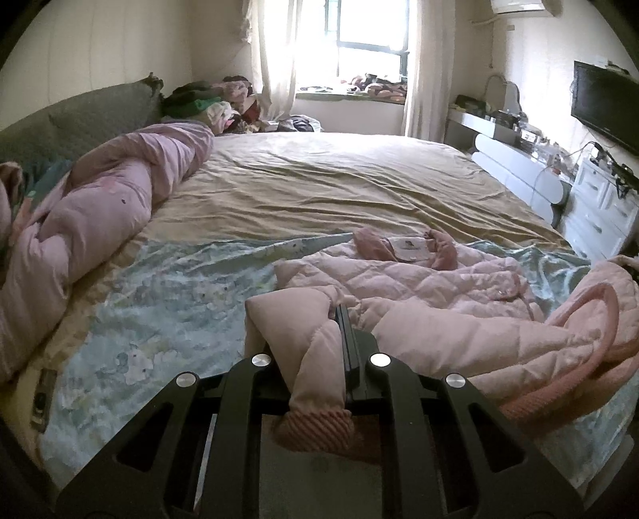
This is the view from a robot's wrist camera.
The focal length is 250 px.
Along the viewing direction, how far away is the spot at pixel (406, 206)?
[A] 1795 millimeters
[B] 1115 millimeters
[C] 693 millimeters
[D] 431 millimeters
[C] 693 millimeters
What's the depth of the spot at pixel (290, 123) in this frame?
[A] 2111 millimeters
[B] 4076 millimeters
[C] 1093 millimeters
[A] 2111 millimeters
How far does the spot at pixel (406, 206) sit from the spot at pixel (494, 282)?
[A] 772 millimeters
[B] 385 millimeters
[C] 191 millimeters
[B] 385 millimeters
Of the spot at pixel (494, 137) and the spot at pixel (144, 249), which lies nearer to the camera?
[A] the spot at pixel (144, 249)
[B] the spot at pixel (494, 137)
[A] the spot at pixel (144, 249)
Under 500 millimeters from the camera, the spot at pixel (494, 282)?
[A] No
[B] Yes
[B] Yes
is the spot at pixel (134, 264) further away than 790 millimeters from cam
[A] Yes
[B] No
[B] No
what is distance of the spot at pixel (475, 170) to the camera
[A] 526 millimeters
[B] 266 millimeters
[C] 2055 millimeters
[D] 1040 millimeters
[D] 1040 millimeters
